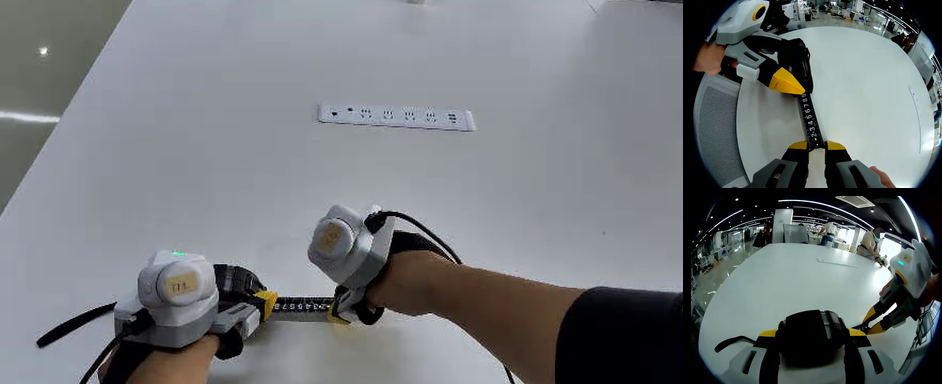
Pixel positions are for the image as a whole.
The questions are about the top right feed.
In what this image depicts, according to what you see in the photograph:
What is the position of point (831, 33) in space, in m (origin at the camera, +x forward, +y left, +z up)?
(0.261, -0.059, 0.280)

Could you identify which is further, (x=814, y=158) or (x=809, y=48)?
(x=809, y=48)

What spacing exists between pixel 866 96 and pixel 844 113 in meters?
0.063

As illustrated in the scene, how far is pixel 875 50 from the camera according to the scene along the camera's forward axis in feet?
0.717

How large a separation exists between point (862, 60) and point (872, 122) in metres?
0.171

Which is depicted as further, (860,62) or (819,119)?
(860,62)

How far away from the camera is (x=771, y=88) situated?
99 millimetres

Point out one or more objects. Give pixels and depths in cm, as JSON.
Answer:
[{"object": "blade", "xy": [809, 123], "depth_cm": 11.2}]

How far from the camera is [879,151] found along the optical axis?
0.108m

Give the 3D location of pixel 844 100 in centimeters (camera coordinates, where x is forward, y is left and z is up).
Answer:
(15.1, -5.3, 0.0)

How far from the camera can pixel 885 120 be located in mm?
131

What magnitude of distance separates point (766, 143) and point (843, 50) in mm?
306

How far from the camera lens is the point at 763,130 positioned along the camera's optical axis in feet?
0.442

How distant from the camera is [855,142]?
0.122 metres

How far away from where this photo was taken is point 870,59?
7.65 inches

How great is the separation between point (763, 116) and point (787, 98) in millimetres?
67

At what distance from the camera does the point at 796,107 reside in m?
0.149
